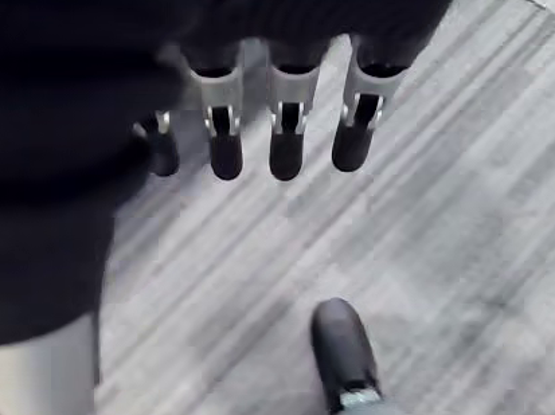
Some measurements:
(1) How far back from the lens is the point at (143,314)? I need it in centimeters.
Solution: 52 cm.
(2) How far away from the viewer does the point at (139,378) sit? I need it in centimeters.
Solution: 50 cm.
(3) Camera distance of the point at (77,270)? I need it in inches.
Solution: 3 in.
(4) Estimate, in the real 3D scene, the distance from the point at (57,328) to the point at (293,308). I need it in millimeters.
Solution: 454 mm.
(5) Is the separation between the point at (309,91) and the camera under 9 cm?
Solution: No.
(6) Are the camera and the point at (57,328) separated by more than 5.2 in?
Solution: No.
